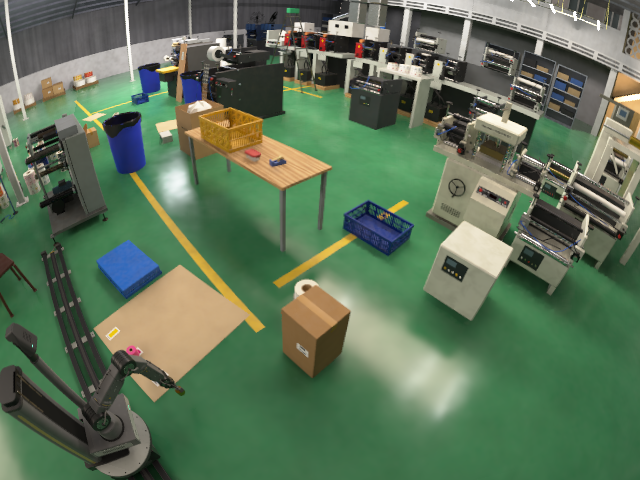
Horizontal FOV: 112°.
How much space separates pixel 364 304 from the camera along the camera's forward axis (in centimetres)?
262.9

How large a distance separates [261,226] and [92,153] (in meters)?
3.93

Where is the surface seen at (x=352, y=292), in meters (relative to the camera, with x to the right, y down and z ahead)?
(0.274, 0.442, 2.724)

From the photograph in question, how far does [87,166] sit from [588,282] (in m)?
5.82

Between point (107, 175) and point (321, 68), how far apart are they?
6.51 metres

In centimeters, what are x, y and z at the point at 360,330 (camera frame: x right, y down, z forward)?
(30.9, 69.1, 242.4)

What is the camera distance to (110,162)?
440.2cm

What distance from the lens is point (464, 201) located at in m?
3.27

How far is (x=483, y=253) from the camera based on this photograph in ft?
7.67

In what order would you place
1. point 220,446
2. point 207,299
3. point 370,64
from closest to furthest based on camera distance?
1. point 220,446
2. point 207,299
3. point 370,64

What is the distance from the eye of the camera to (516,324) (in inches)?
98.27

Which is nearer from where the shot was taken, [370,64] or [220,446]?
[220,446]

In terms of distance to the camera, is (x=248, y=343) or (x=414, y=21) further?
(x=414, y=21)

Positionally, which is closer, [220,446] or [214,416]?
[220,446]

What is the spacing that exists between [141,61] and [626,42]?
69.680 feet

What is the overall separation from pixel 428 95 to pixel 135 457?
7.69m

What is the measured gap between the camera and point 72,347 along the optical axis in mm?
1976

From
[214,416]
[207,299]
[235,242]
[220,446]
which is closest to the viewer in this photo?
[220,446]

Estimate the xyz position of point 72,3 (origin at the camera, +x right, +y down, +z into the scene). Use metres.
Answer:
(-9.016, -8.615, 7.232)

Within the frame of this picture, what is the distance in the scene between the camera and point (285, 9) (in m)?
15.53

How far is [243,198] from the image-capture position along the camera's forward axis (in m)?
3.73

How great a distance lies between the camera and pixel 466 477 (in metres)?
1.52

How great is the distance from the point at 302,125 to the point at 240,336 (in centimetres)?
447.8
